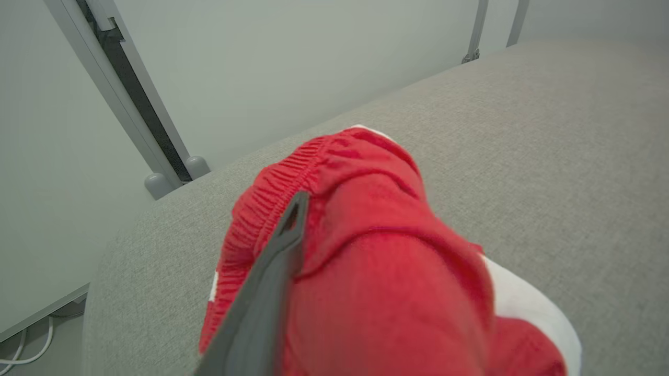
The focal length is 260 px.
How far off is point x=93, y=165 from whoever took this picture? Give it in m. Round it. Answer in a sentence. The distance between the lens and point x=93, y=165 is 0.42 m.
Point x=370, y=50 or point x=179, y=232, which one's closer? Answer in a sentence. Comparing point x=179, y=232 with point x=370, y=50, the nearer to the camera is point x=179, y=232.
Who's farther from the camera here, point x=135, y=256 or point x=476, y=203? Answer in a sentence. Depth comparison of point x=135, y=256 and point x=476, y=203: the farther is point x=135, y=256.
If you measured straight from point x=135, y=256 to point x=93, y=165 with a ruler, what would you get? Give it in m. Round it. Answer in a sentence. Point x=93, y=165 lies at a distance from point x=135, y=256 of about 0.31 m.
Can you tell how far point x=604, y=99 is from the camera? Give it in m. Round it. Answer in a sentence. Along the camera's viewing axis, point x=604, y=99 is 0.30 m out.
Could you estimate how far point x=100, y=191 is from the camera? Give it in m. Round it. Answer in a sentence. The camera sees point x=100, y=191 at a depth of 0.44 m.
